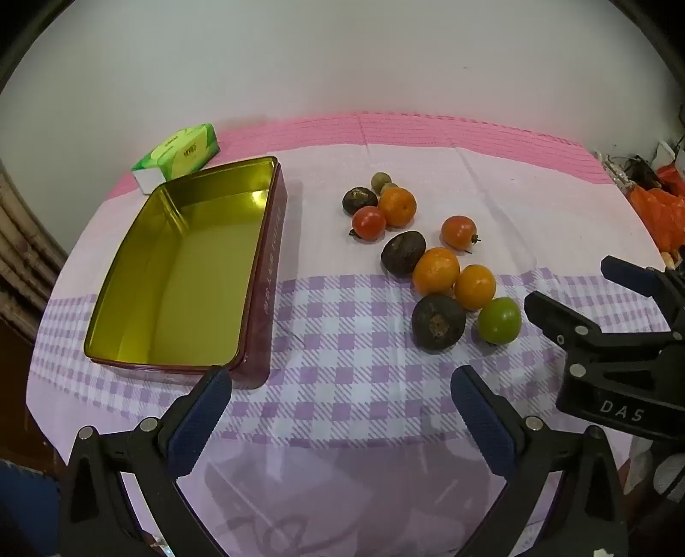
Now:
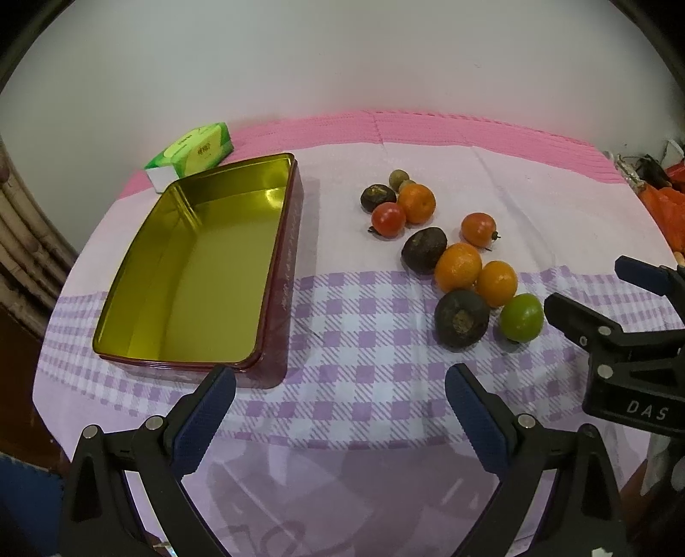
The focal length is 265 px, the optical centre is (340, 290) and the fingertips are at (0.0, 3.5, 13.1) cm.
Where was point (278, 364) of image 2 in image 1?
[260, 366]
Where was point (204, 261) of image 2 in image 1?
[190, 263]
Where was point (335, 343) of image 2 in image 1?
[315, 346]
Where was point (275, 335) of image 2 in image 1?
[257, 338]
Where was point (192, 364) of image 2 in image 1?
[180, 367]
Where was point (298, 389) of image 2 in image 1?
[280, 390]
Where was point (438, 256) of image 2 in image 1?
[415, 261]
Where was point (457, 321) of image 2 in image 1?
[433, 325]
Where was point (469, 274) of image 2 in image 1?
[446, 278]
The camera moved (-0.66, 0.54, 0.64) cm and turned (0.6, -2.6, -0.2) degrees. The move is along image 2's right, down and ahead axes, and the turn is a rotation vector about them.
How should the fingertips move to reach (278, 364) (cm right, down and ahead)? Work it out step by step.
Same point in image 1: (260, 366)
Lens distortion: small
Corrected for the turn = (260, 366) rotated by (-0.6, 2.6, 0.2) degrees = (272, 368)
Disparity in x = 272 − 278 = -6 px, too small to triangulate
Depth ≈ 17.3 cm
Right of the camera ≈ -4.3 cm
Down from the camera ≈ 5.0 cm
Offset = (right, down, depth) − fingertips = (-4.3, 5.0, 17.3) − (0.0, 3.5, 13.1) = (-4.3, 1.5, 4.2) cm
If I closed now, would that point be between the fingertips? no
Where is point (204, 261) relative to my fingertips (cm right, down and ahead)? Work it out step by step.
Same point in image 1: (190, 263)
Lens distortion: too large to triangulate
Depth ≈ 26.2 cm
Right of the camera ≈ -15.0 cm
Down from the camera ≈ -3.3 cm
Offset = (right, down, depth) − fingertips = (-15.0, -3.3, 26.2) − (0.0, 3.5, 13.1) = (-15.0, -6.8, 13.1) cm
If I closed now, would that point be between the fingertips? no
